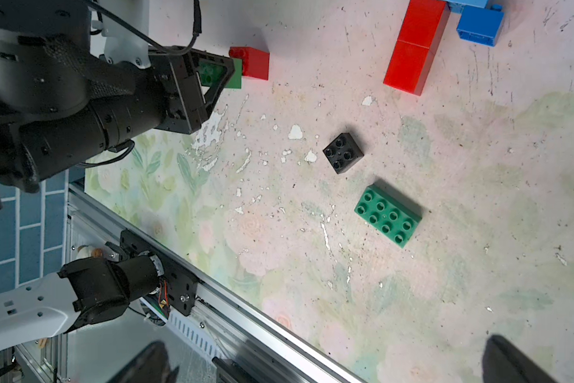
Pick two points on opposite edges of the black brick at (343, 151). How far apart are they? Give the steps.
Physical size ~ 3.7 cm
Opposite edges: (330, 163), (356, 141)
Size in pixels = sqrt((356 - 330)**2 + (163 - 141)**2) = 34 px
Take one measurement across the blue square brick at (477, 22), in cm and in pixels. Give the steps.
Physical size ~ 3.2 cm
Opposite edges: (460, 18), (499, 28)
Size in pixels = sqrt((499 - 460)**2 + (28 - 18)**2) = 40 px
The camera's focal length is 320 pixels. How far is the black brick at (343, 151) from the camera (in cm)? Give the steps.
Depth = focal length * physical size / size in pixels = 320 * 3.7 / 34 = 34.8 cm
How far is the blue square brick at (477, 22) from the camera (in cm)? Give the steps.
Depth = focal length * physical size / size in pixels = 320 * 3.2 / 40 = 25.6 cm
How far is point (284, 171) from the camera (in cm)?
42.0
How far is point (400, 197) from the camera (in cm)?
35.0
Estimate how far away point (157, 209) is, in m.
0.56
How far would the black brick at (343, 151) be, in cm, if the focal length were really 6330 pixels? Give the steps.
Depth = focal length * physical size / size in pixels = 6330 * 3.7 / 34 = 688.9 cm
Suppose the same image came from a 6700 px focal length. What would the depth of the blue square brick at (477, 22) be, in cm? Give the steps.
Depth = focal length * physical size / size in pixels = 6700 * 3.2 / 40 = 536.0 cm
